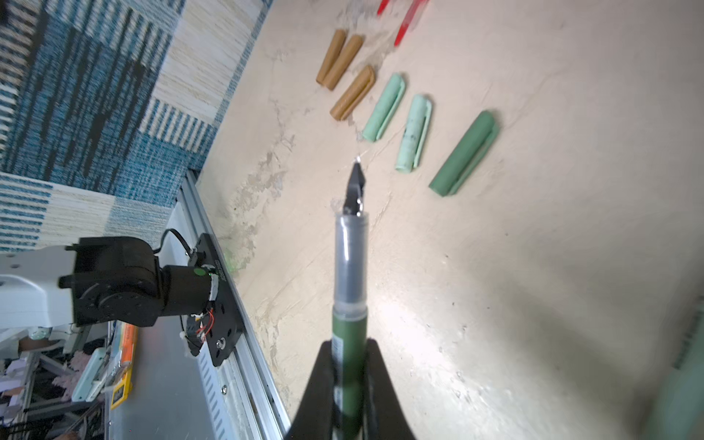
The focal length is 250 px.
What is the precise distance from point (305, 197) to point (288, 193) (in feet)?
0.116

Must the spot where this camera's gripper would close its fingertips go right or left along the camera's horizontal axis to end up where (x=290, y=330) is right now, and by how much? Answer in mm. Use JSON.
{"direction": "left", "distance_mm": 58}

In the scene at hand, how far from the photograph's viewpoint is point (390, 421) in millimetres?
60

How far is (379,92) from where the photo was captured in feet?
0.783

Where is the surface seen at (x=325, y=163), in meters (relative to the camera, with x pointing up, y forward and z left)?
(0.054, 0.269, 0.024)

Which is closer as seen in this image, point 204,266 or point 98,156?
point 204,266

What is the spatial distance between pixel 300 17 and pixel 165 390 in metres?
0.597

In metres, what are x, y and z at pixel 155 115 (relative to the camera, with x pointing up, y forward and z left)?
(0.186, 0.487, 0.379)

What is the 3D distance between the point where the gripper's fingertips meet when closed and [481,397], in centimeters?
10.4

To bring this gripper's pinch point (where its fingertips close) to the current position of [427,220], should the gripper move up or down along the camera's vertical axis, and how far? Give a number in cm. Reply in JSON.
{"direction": "up", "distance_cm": 4.8}

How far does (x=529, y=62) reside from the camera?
0.523ft

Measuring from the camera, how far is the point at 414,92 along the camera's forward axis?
0.698ft

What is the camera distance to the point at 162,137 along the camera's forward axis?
510 mm

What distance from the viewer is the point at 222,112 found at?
1.801 feet

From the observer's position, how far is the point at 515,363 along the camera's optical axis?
0.137m

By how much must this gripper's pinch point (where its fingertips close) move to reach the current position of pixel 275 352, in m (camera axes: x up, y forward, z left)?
(-0.084, 0.169, 0.077)

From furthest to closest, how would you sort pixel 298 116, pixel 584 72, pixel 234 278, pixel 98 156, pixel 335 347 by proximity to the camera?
pixel 98 156 → pixel 234 278 → pixel 298 116 → pixel 584 72 → pixel 335 347

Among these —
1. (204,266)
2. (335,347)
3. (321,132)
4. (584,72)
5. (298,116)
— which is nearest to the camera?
(335,347)

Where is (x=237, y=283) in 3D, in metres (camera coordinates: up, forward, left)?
(-0.085, 0.337, 0.150)

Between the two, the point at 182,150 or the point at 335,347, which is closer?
the point at 335,347

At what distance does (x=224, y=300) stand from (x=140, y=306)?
0.088 meters

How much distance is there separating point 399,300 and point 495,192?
9.6cm

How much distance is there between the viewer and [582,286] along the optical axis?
4.93 inches

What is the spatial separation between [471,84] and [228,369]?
383 millimetres

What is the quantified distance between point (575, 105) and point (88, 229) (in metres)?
0.768

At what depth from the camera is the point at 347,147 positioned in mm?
253
